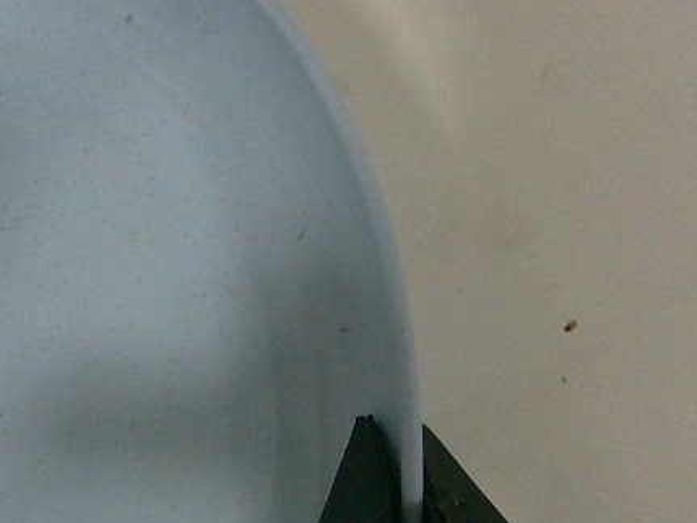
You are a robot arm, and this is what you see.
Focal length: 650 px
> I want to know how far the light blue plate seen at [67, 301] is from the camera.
4.7in
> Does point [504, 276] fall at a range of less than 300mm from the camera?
yes
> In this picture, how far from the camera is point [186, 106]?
4.8in
